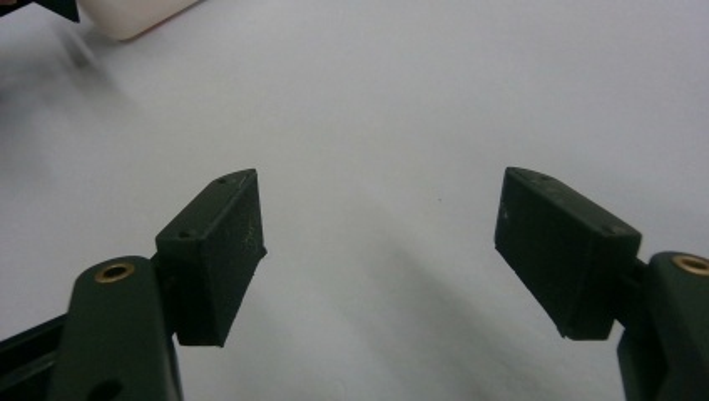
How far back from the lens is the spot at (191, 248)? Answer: 0.069 meters
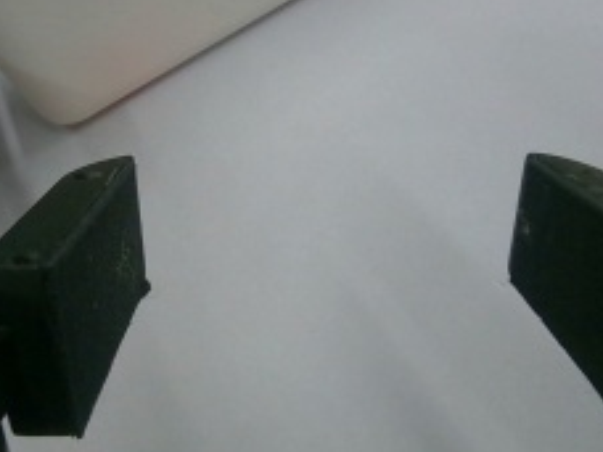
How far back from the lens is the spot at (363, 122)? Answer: 0.242 meters
